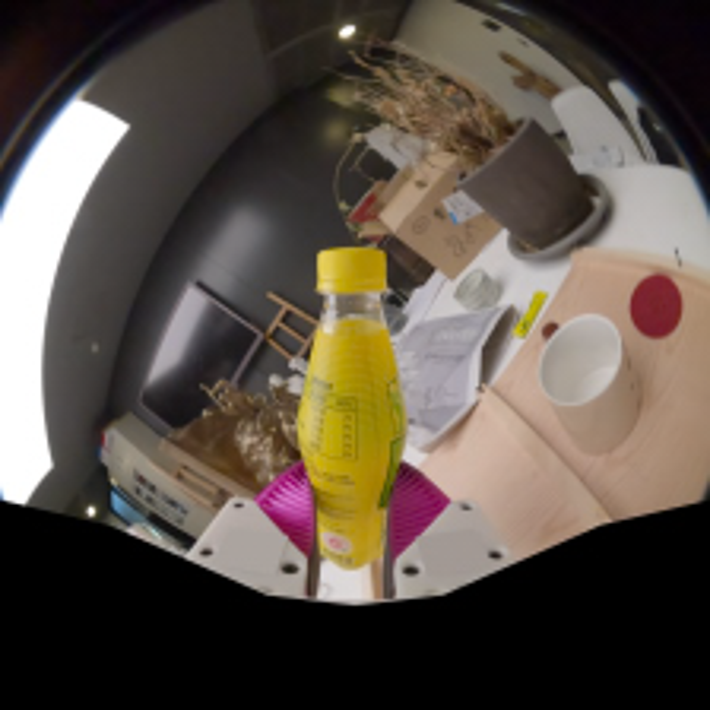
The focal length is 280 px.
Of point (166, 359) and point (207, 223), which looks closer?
point (207, 223)

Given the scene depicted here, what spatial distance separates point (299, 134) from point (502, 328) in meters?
2.721

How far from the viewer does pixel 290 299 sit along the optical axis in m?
2.351

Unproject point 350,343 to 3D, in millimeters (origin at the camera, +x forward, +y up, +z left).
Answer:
(103, 4, 2)

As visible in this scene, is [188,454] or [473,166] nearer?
[473,166]

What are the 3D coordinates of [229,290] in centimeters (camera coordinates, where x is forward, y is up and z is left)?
(228.5, 57.9, 113.7)

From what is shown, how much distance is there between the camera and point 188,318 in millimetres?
2212

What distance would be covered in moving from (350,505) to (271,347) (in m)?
2.435

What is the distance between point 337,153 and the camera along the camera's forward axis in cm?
207.8

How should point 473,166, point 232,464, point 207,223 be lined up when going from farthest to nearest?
1. point 207,223
2. point 232,464
3. point 473,166

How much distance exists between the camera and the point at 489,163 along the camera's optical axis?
0.290m

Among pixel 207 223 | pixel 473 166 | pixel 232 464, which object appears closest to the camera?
pixel 473 166

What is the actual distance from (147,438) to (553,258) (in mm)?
3526

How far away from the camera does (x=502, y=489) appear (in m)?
0.242

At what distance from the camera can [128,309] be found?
7.054ft

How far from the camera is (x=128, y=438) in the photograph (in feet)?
6.939

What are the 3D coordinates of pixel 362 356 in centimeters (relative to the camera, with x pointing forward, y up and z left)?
(10.3, -0.1, -0.3)

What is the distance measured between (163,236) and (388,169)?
7.500 ft

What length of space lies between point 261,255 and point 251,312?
0.518m

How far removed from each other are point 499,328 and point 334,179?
2338 millimetres

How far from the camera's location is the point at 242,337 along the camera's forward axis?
229.6 centimetres

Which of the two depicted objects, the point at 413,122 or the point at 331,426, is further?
the point at 413,122

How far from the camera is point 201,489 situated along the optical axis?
7.275ft
